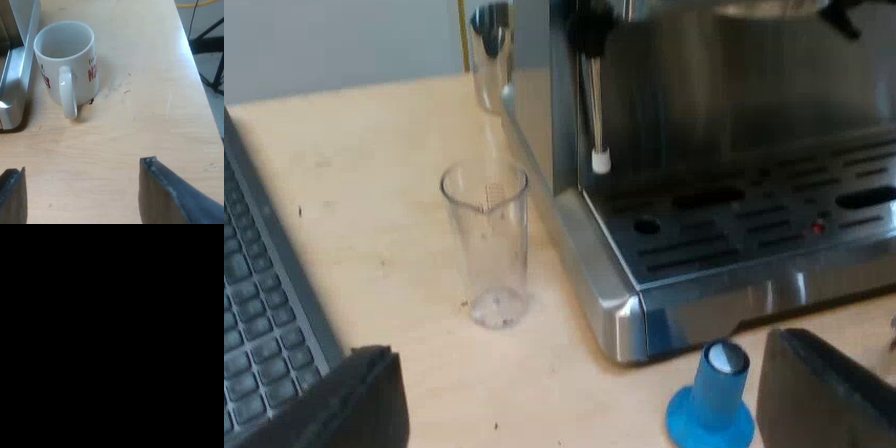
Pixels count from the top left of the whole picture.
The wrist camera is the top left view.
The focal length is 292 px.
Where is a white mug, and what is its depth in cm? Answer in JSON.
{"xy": [66, 65], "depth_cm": 36.7}
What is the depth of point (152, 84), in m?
0.441
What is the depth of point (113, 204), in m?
0.336
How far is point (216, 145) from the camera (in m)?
0.364
